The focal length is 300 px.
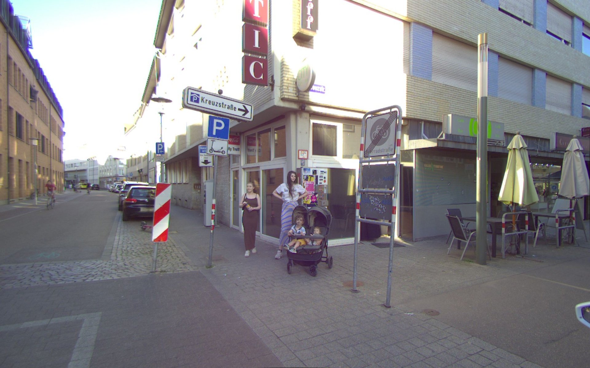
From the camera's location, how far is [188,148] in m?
15.1

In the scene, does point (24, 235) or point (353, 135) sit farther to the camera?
point (24, 235)

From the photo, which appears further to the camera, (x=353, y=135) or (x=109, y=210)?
(x=109, y=210)

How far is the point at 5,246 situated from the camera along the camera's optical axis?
683 centimetres

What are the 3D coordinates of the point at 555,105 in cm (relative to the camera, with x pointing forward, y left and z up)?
(1279, -1091, 330)

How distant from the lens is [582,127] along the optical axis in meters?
13.1

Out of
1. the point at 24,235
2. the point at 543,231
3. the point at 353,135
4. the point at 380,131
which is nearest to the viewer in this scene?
the point at 380,131

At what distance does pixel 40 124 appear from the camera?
119 ft

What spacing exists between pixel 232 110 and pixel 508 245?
6.64 m

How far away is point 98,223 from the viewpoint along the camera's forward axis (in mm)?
10995

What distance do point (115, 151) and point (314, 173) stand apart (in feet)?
277

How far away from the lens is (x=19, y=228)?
9655 mm

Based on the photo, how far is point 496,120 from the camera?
33.8ft

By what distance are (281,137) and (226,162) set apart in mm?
3930

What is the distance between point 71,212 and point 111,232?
7112 mm

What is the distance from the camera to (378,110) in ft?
14.0

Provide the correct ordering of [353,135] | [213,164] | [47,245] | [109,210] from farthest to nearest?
[109,210], [213,164], [47,245], [353,135]

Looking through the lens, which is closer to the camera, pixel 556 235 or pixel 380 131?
pixel 380 131

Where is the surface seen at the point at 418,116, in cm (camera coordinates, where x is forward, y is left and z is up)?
(831, -333, 184)

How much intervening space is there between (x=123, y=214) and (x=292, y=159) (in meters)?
9.28

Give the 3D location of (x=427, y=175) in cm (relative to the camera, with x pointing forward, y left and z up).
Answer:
(855, -368, 28)

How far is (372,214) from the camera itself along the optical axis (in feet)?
13.6

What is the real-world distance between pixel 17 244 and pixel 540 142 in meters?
17.1
